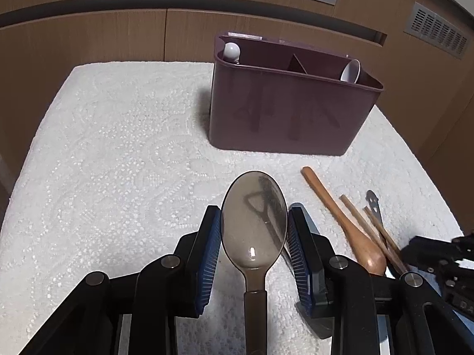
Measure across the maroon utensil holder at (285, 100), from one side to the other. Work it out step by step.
Real size ≈ 13.3 cm
Edges: (292, 153), (300, 43)
Size in pixels = √((300 - 292)² + (153 - 43)²) = 110 px
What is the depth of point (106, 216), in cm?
19.4
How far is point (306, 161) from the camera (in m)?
0.299
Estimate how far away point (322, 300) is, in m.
0.063
